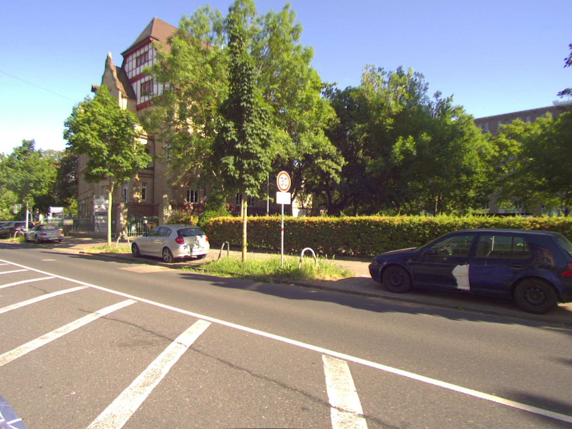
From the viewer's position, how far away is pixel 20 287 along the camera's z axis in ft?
24.5

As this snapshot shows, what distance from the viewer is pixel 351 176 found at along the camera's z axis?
1250 inches

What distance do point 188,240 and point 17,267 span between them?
544 cm

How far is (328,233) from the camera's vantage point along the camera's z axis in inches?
576

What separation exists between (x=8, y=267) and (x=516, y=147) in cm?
5276

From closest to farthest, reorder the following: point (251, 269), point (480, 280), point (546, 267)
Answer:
point (546, 267) → point (480, 280) → point (251, 269)

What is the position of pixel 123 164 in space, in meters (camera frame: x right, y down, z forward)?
(-8.17, -2.44, 17.58)

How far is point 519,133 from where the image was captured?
4714 cm

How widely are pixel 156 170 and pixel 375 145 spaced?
20.2 metres

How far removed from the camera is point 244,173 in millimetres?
11958

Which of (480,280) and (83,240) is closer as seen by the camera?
(480,280)

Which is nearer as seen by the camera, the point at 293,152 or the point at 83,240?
the point at 293,152

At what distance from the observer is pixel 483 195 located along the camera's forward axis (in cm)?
4314

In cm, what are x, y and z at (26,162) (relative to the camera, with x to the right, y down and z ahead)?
(-1919, -375, 2544)

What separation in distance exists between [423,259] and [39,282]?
893cm

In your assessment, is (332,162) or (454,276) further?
(332,162)

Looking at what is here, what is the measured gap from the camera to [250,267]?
10942 mm

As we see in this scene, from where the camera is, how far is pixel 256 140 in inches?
448

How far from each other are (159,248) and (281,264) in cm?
597

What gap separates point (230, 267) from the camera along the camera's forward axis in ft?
36.7

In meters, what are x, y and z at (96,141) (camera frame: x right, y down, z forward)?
(-8.92, -3.33, 16.31)

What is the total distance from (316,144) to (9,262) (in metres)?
17.4

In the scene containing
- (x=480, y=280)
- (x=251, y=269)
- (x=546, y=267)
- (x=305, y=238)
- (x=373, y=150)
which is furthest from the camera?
(x=373, y=150)
